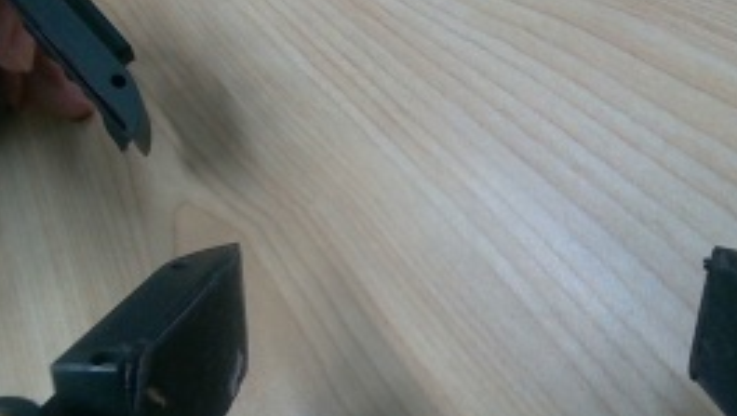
Question: Depth to the spot at pixel (475, 146), please. Round it. Don't use digits.
Answer: Fifteen centimetres.

Question: Need to know the nearer one: the spot at pixel (601, 395) or the spot at pixel (350, 261).
Answer: The spot at pixel (601, 395).

Question: Quick check: how far is the spot at pixel (568, 157) from the spot at pixel (93, 174)? Round it. Don't use digits.
Answer: Thirteen centimetres.

